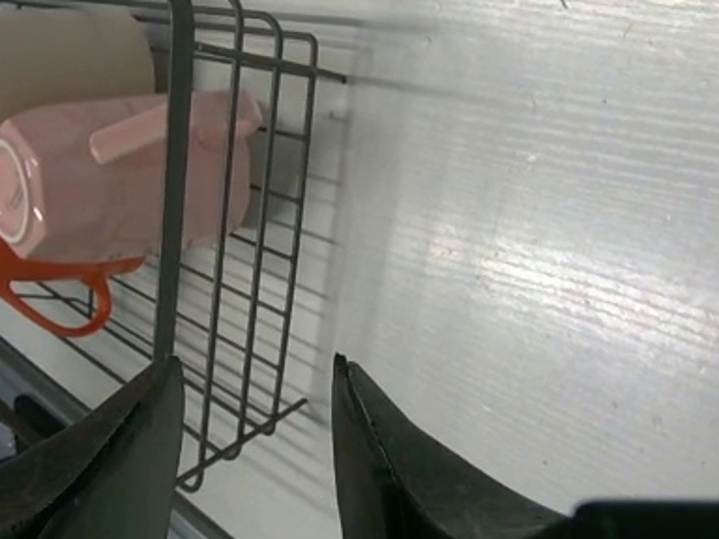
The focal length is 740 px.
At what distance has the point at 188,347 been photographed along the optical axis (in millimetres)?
469

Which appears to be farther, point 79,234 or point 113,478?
point 79,234

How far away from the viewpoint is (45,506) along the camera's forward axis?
72 millimetres

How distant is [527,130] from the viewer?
300mm

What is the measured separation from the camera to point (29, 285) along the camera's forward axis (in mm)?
615

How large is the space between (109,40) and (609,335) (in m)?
0.298

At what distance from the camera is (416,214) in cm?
34.0

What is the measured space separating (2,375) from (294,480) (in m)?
0.395

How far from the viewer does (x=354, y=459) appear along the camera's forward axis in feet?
0.329

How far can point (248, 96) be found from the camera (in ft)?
1.107

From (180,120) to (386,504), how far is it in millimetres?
214

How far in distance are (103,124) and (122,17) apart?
128mm

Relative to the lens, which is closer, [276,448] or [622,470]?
[622,470]

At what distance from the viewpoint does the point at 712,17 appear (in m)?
0.252

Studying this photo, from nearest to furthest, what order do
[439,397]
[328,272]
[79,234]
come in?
[79,234] → [439,397] → [328,272]

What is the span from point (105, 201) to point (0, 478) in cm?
24.8

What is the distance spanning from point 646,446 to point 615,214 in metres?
0.088

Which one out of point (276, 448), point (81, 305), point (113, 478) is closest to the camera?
point (113, 478)

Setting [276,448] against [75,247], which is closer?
[75,247]

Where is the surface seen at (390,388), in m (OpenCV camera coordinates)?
(0.015, 0.059, 0.365)

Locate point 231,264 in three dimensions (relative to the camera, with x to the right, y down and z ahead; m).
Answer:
(-0.076, -0.003, 0.430)

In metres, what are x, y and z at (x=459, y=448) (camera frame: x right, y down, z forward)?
(0.045, 0.082, 0.344)

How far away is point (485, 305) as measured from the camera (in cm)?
32.3
